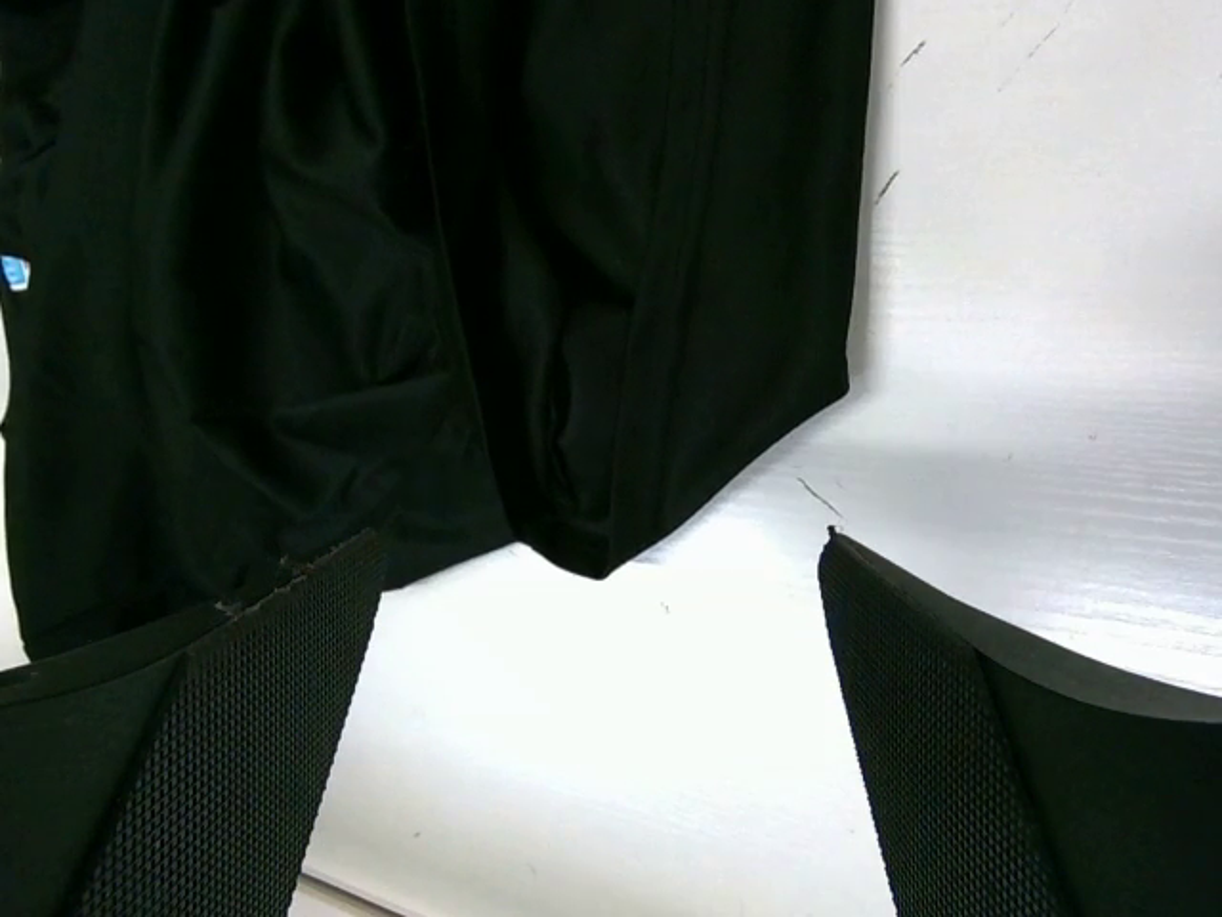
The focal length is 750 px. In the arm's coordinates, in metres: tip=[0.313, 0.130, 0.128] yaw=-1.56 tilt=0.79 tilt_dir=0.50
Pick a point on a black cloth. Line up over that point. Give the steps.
Black cloth: pixel (464, 277)
Where the gripper would land: (754, 454)
Error right in the image ≈ -0.105 m
Error up in the image ≈ 0.058 m
Image right, in the arm's axes = (cos(yaw), sin(yaw)) = (cos(-1.56), sin(-1.56)) = (0.011, -1.000)
Image up, in the arm's axes = (-sin(yaw), cos(yaw)) = (1.000, 0.011)
Move = error right * image right + error up * image up = -0.105 * (0.011, -1.000) + 0.058 * (1.000, 0.011) = (0.057, 0.106) m
New position = tip + move = (0.313, 0.130) + (0.057, 0.106) = (0.370, 0.236) m
Length of the move = sqrt(0.057^2 + 0.106^2) = 0.120 m
Lined up before the move (within 0.02 m)? 0.120 >= 0.02, so no
